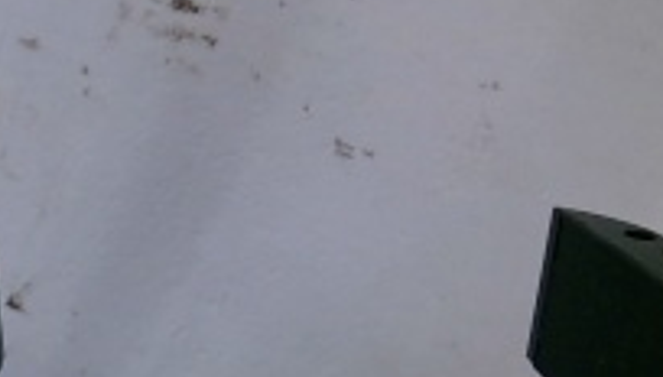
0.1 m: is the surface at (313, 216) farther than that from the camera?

Yes

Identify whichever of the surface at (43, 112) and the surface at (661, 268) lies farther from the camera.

surface at (43, 112)

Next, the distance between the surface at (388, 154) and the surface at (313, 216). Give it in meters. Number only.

0.037

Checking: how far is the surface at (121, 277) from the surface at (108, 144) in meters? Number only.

0.054

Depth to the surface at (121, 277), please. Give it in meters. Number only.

0.272

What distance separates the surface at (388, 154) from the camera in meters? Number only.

0.282

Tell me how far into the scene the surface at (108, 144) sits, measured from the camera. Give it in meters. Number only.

0.266

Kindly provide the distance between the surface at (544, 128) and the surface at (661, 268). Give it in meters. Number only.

0.204

